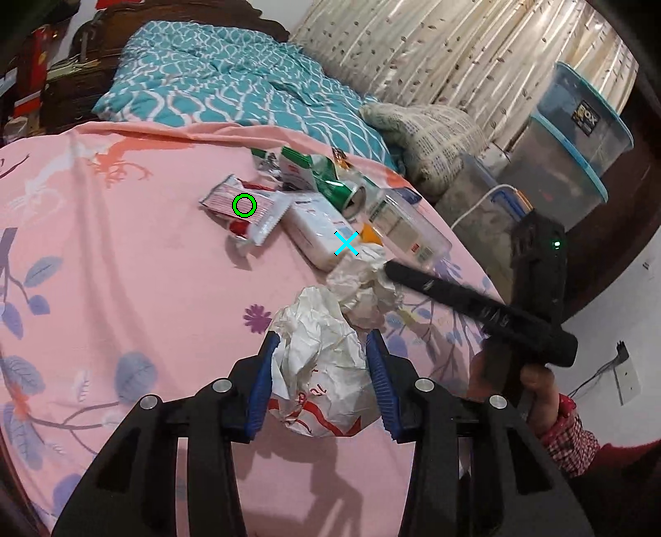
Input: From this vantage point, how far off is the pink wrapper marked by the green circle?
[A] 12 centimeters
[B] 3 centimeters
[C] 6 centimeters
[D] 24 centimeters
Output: [D] 24 centimeters
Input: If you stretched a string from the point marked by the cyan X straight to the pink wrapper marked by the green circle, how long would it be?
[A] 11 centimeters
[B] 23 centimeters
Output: [A] 11 centimeters
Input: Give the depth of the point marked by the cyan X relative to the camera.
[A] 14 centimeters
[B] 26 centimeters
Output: [B] 26 centimeters
